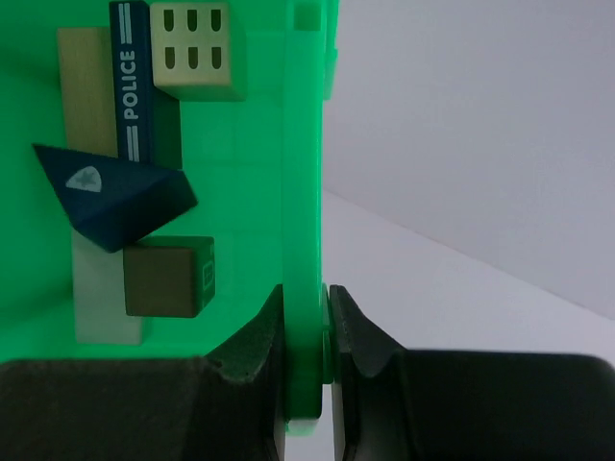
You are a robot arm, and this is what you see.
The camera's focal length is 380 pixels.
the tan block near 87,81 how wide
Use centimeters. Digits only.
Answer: 2.5
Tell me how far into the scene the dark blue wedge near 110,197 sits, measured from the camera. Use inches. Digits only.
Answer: 7.0
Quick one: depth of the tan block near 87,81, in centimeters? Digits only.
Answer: 18.4
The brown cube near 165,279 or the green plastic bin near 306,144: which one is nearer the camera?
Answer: green plastic bin
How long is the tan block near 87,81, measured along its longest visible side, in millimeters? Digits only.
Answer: 57
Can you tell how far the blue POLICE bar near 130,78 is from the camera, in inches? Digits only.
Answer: 7.2
